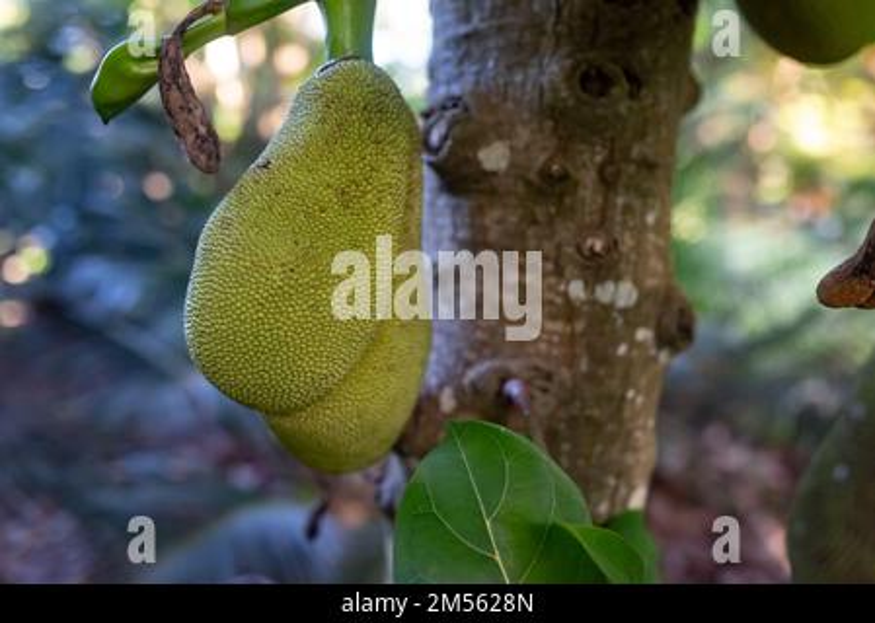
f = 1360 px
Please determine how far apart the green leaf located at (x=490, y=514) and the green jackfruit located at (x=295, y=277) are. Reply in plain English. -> The vector from the green leaf located at (x=490, y=514) to the green jackfruit located at (x=295, y=277) has a length of 175 mm.
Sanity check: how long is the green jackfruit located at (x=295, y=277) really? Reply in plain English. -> The estimate for the length of the green jackfruit located at (x=295, y=277) is 234 mm.
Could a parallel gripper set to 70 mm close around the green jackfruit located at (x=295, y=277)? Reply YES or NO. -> NO
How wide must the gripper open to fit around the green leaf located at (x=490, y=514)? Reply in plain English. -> To grasp the green leaf located at (x=490, y=514), the gripper must open about 103 mm.
